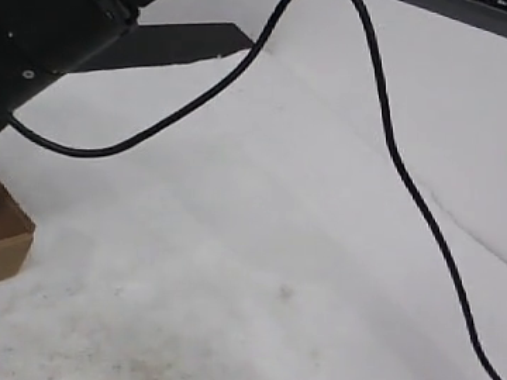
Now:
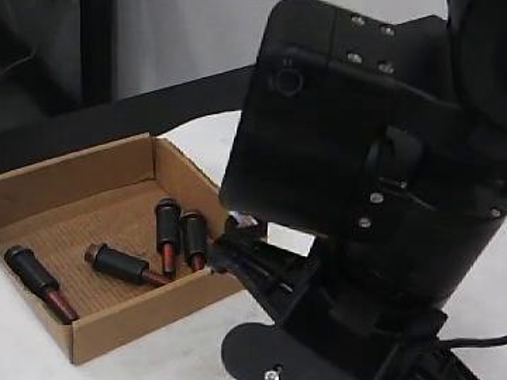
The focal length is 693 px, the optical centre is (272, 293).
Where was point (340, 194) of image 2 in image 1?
moved
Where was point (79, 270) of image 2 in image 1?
out of view
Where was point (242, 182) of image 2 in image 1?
moved
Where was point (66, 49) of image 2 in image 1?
out of view
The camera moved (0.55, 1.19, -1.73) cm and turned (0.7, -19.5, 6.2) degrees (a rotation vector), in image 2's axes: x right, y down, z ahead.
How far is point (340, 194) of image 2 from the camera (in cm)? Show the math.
In image 1: it moved, so can't triangulate
Estimated depth ≈ 24.8 cm
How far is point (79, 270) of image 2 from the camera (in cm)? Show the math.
In image 1: out of view, so can't triangulate
Estimated depth ≈ 50.0 cm
